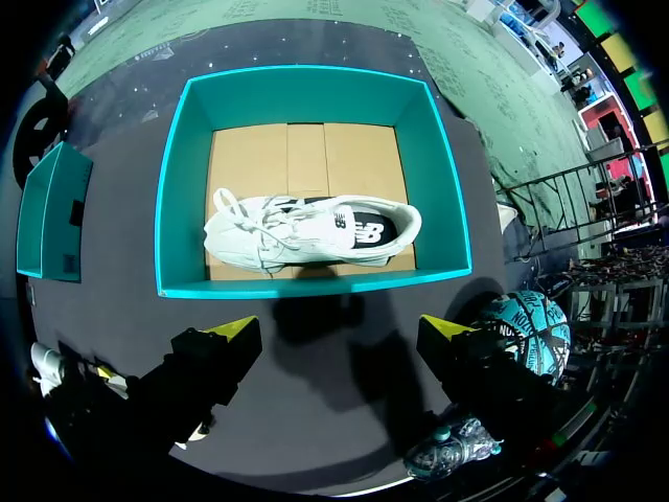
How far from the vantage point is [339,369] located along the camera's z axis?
33.1 cm

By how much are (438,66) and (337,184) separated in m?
2.30

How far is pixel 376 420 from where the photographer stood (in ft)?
1.08

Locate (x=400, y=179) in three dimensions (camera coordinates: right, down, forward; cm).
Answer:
(11.4, -11.4, 38.8)

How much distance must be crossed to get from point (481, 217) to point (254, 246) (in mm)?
463

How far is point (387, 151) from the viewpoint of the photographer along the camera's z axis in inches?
15.35

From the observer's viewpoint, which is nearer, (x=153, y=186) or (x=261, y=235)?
(x=261, y=235)

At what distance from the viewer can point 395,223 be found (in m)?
0.30

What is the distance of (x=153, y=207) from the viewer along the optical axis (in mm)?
300

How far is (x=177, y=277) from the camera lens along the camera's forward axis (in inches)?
8.38

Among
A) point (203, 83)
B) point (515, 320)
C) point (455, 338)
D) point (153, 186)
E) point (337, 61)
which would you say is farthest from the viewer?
point (337, 61)

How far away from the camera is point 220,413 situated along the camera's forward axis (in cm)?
27.5

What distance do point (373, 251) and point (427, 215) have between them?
14.5 cm

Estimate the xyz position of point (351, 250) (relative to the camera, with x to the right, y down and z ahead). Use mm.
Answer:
(13, 10, 242)

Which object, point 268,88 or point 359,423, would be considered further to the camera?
point 359,423

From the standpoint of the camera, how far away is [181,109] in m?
0.20

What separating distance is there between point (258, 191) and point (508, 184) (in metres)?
1.95

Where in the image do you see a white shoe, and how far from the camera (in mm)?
(313,230), 245 mm
